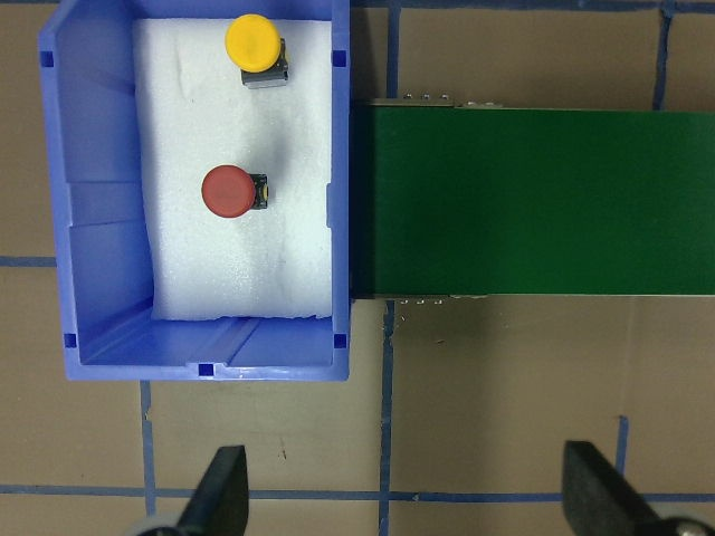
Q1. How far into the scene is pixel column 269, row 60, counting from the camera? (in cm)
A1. Somewhere near 36.4 cm.

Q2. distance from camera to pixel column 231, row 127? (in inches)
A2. Around 17.4 in.

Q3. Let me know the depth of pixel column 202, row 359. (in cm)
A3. It's about 37.8 cm away.

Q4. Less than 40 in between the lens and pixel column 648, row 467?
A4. yep

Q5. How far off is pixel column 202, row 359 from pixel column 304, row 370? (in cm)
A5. About 7.5 cm apart.

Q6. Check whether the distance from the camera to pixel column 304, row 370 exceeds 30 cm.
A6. yep

